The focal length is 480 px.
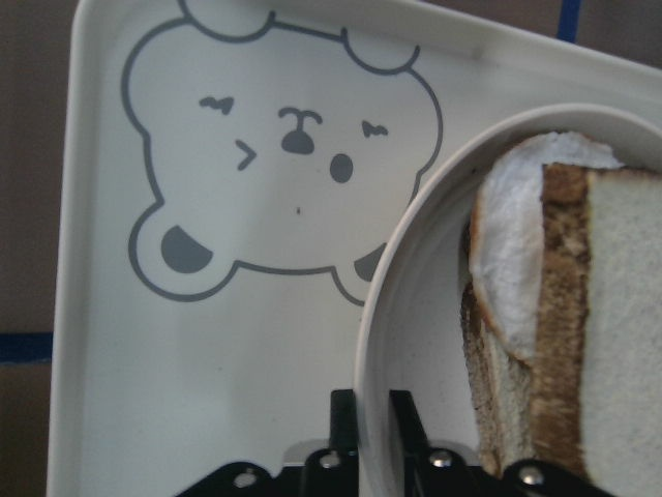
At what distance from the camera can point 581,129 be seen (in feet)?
0.633

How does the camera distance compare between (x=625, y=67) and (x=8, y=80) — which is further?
(x=625, y=67)

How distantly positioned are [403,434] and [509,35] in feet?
0.513

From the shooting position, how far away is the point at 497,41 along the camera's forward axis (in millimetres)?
191

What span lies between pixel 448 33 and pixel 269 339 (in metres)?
0.135

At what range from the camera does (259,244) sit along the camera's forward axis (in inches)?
6.89

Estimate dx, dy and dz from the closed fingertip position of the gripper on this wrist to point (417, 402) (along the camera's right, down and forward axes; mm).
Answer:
(20, 3, 28)

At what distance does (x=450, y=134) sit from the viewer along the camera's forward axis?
194 mm

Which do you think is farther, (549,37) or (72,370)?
(549,37)

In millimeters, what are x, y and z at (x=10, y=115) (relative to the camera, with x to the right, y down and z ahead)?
(-103, -42, 150)

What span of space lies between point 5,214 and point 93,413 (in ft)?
0.235

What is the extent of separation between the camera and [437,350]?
0.188 meters

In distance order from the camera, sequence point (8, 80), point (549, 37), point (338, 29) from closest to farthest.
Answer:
point (8, 80) → point (338, 29) → point (549, 37)

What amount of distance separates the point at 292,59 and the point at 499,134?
0.272ft

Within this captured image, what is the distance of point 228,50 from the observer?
0.166 meters

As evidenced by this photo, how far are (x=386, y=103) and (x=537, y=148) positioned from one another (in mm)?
59

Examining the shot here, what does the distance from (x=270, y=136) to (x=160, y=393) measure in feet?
0.327

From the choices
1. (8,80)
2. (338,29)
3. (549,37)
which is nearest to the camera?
(8,80)

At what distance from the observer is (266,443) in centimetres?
18.3

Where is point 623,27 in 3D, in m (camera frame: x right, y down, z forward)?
(0.131, -0.100, 0.216)

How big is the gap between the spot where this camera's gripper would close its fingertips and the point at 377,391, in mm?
14

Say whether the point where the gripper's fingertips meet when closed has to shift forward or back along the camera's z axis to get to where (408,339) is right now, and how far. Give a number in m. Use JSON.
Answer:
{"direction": "forward", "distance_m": 0.023}

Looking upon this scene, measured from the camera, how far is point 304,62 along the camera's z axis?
173 mm

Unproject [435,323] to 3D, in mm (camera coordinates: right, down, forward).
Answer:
(39, 30, 187)

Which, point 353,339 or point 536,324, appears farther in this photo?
point 353,339

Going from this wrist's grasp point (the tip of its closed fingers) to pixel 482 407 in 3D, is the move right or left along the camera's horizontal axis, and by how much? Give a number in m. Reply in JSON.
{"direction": "right", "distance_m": 0.046}

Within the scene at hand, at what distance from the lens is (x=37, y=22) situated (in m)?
0.151
